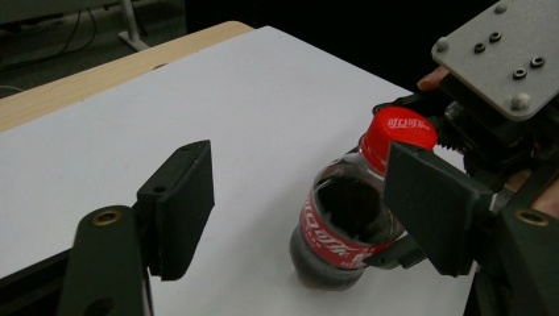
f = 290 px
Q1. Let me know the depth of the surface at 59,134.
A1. ~33.0 centimetres

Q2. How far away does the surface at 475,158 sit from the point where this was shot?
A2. ~16.8 centimetres

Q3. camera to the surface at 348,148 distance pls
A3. ~38.6 centimetres

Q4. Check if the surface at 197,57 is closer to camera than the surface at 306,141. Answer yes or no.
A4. no

